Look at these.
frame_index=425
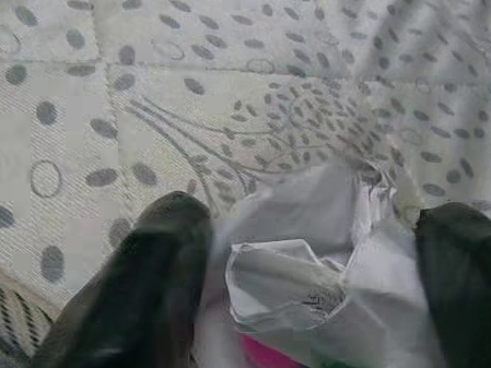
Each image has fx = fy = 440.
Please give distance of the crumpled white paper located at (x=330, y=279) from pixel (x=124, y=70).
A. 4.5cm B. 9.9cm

B

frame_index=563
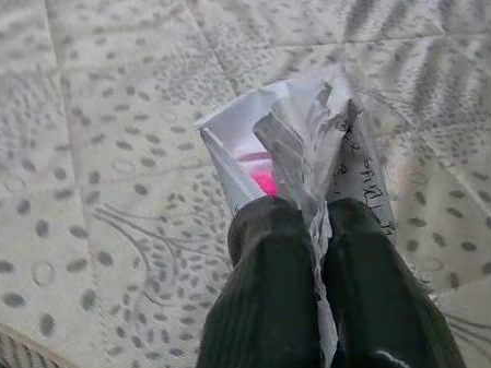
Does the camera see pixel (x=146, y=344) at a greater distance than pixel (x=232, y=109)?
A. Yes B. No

A

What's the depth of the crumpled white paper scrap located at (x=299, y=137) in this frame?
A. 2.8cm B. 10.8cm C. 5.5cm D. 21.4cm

B

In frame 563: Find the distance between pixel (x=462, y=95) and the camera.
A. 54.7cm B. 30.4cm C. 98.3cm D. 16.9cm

B

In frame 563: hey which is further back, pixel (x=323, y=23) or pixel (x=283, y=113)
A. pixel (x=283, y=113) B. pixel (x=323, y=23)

B

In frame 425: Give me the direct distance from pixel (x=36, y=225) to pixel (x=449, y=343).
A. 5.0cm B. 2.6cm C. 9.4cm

C

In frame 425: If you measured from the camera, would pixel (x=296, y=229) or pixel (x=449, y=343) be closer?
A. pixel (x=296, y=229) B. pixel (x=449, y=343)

B

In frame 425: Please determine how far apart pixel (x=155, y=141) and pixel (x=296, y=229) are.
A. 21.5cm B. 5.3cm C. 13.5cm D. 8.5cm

B

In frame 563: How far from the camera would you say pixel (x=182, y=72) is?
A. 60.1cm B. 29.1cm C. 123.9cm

B

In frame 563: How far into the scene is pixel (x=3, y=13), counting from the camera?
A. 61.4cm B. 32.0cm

B

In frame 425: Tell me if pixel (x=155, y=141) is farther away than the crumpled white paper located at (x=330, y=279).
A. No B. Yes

B

